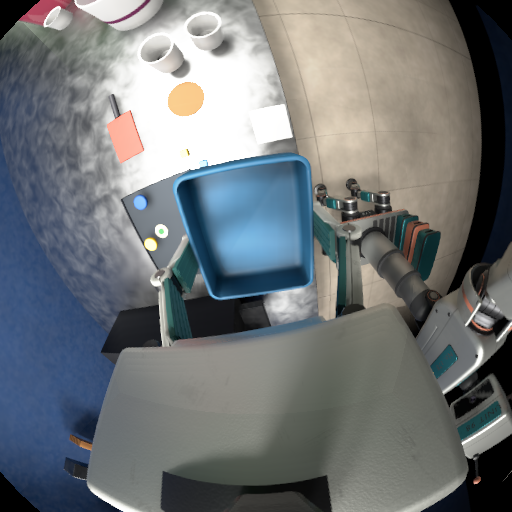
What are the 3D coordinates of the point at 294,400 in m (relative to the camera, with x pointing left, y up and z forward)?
(-0.008, -0.031, 0.036)

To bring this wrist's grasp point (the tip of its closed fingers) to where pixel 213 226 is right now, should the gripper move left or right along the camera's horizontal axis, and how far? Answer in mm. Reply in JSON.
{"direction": "left", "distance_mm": 36}

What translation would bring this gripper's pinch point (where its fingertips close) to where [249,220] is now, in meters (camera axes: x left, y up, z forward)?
(0.003, 0.014, 0.010)

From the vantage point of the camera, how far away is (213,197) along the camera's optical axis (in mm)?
167

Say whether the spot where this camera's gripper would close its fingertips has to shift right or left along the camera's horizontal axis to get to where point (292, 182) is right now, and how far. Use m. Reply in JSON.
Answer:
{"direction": "right", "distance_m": 0.035}

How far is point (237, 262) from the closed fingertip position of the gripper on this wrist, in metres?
0.045

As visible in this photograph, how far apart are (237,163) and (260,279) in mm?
117

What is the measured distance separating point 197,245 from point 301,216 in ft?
0.309

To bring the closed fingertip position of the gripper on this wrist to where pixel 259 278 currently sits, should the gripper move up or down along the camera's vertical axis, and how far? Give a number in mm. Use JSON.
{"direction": "down", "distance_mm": 41}

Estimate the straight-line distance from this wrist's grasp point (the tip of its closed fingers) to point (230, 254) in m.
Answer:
0.040

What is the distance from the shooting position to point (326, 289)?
6.310 feet

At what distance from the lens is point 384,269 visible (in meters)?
0.775

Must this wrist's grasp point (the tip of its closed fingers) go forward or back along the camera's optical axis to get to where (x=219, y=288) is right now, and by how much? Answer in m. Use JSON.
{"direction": "forward", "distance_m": 0.029}

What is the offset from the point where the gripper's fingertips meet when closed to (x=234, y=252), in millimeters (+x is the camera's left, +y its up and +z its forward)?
(18, -15, 28)

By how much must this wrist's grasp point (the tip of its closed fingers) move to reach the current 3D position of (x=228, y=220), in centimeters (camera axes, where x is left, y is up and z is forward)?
(2.2, 1.4, 0.9)

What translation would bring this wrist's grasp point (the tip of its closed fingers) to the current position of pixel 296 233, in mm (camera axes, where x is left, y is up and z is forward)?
(-42, 3, 19)

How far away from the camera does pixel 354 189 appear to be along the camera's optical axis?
1.099 m

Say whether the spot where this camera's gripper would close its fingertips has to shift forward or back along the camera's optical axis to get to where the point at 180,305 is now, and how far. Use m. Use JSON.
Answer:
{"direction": "back", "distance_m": 0.052}

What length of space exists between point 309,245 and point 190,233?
0.097 metres

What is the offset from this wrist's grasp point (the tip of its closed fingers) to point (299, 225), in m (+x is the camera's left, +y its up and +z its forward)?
(-0.044, 0.010, 0.013)
